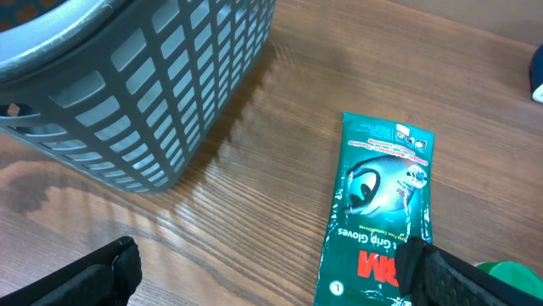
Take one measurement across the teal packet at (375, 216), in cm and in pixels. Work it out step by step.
True size ≈ 12.9 cm
Opposite edges: (331, 209), (430, 225)
Size in the image = √((430 − 331)² + (225 − 209)²) = 100 px
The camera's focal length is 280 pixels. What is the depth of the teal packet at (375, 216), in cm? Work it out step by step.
Distance = focal length × true size / size in the image = 280 × 12.9 / 100 = 36.1 cm
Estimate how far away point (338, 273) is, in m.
0.319
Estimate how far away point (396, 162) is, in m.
0.382
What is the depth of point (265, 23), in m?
0.385
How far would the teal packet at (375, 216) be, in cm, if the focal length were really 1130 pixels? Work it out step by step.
Distance = focal length × true size / size in the image = 1130 × 12.9 / 100 = 145.8 cm
